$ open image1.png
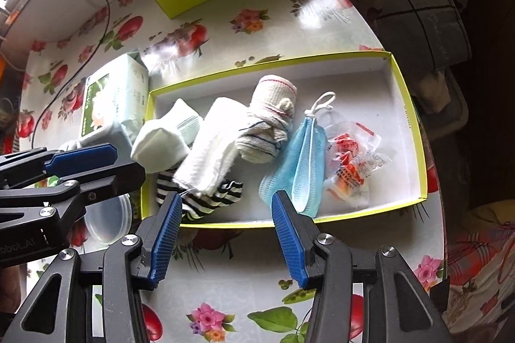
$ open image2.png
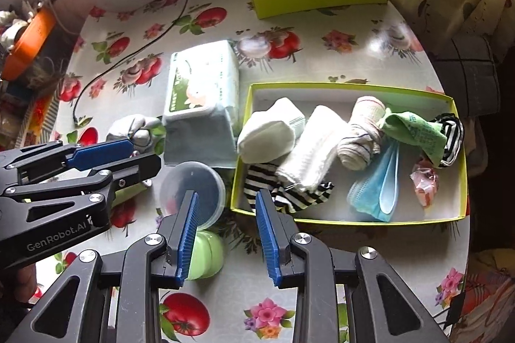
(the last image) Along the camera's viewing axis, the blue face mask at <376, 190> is 18 cm out.
